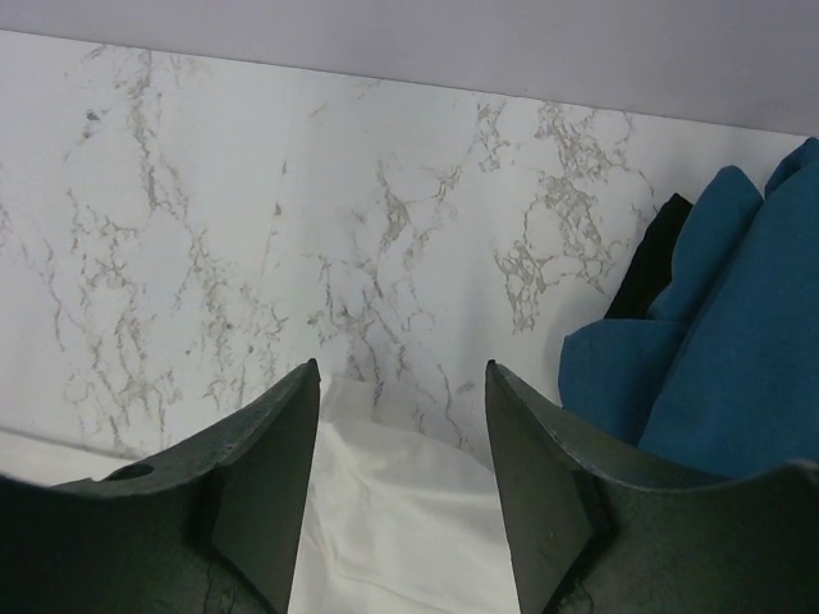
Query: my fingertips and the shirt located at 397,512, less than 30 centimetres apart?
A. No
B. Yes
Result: B
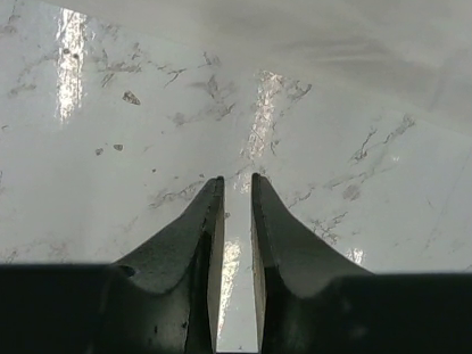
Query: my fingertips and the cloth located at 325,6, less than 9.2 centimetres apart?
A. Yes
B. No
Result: B
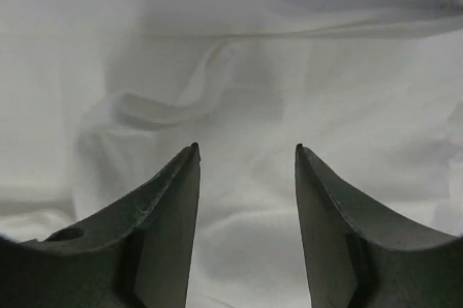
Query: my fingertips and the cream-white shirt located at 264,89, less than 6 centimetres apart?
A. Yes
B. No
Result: A
